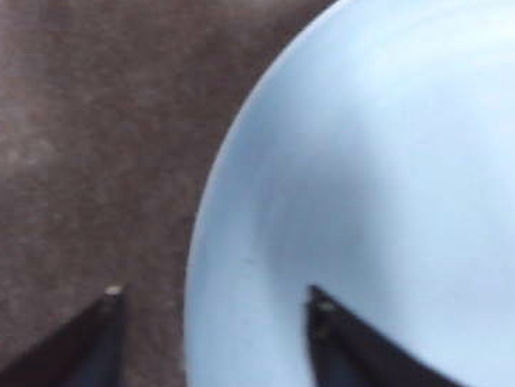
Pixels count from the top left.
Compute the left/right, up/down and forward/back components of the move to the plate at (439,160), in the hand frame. right: 6.4cm, up: 1.2cm, forward: 6.1cm
